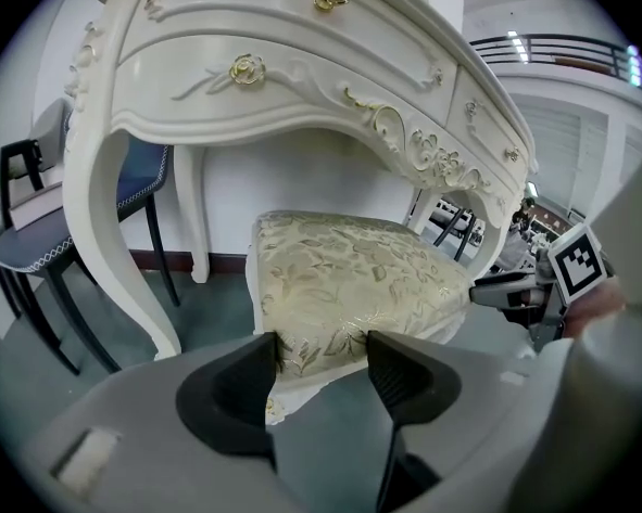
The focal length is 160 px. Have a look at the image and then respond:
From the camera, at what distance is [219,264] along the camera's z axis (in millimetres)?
624

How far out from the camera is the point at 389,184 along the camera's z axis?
24.98 inches

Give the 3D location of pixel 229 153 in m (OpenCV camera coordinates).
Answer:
(-0.283, -0.323, 0.421)

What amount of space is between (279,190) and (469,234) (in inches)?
40.31

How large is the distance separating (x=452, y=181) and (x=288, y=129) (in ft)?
0.822

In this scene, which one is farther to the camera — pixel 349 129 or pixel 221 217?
pixel 221 217

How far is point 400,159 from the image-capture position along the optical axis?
6.76 inches

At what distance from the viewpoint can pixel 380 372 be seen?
73 millimetres

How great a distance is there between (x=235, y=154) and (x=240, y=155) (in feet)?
0.058

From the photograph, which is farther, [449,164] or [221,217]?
[221,217]

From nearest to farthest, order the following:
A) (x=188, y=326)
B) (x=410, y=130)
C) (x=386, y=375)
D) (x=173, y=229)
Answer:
(x=386, y=375) → (x=410, y=130) → (x=188, y=326) → (x=173, y=229)

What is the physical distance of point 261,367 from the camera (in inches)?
2.63

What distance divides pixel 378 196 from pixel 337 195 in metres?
0.189

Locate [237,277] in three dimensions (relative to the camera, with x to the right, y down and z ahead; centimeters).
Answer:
(-36.3, 9.0, 66.1)

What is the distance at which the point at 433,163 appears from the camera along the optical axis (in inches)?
7.00

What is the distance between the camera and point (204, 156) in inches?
15.71

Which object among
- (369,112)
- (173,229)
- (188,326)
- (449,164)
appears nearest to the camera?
(369,112)

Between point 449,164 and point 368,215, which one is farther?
point 368,215

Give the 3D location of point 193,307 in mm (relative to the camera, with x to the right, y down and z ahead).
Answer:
(-456, 184, 486)

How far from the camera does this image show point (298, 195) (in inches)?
22.42

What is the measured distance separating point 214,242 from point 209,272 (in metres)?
0.127

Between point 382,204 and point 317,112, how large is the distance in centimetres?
63.8

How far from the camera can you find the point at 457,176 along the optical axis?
20.2cm
